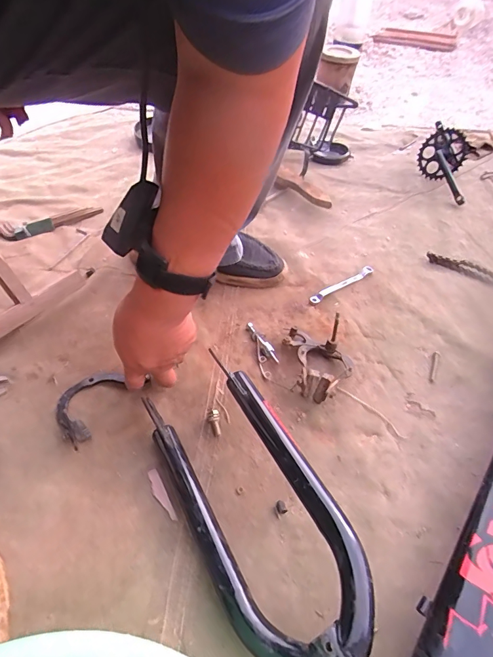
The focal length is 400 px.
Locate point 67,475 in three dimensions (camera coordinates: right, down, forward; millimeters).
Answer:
(-202, 166, 450)

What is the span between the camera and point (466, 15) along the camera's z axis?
2.05 meters

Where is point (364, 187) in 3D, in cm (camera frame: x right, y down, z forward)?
(26.6, -31.9, 90.0)

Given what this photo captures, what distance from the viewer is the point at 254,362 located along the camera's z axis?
1.833 ft

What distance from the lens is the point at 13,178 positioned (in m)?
0.85

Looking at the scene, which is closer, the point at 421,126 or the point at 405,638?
the point at 405,638

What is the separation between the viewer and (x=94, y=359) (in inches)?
21.82

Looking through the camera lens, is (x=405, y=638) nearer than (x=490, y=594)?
No

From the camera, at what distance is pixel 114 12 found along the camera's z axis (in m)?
0.30

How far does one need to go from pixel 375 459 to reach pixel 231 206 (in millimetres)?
331

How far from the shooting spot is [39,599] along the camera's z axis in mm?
369

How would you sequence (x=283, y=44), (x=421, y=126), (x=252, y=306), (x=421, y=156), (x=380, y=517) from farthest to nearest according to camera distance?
(x=421, y=126)
(x=421, y=156)
(x=252, y=306)
(x=380, y=517)
(x=283, y=44)

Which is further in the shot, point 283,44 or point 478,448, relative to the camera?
point 478,448

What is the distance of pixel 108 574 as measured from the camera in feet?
1.27

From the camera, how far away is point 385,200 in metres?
0.89

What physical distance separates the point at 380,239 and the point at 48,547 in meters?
0.69

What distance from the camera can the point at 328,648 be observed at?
0.31m

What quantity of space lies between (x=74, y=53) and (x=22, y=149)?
0.78m

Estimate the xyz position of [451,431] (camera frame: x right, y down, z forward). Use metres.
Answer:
(0.250, 0.126, 0.485)

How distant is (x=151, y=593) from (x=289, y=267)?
51.1 centimetres

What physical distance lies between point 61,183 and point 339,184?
612mm

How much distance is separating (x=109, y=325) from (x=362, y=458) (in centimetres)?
39.9

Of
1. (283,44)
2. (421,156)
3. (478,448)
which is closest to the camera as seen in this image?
(283,44)
